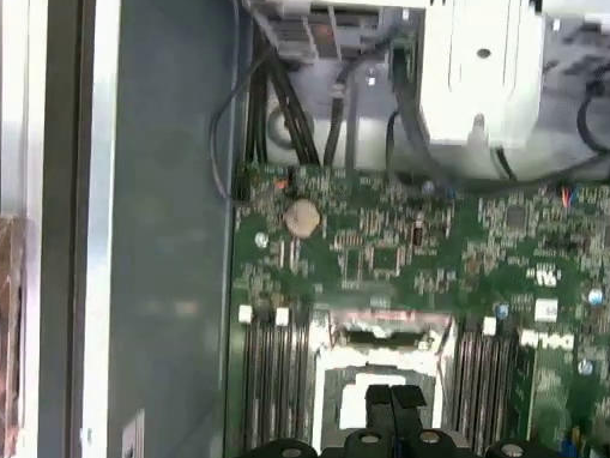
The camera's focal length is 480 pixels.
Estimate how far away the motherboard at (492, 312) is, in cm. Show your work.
Actual size ≈ 15.4 cm
Edges: (484, 449), (499, 194)
Apparent size = √((499 − 484)² + (449 − 194)²) = 255 px
Depth = focal length × actual size / apparent size = 480 × 15.4 / 255 = 29.0 cm
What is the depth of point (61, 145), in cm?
12.9
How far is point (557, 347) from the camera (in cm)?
28.5
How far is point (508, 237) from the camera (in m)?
0.28
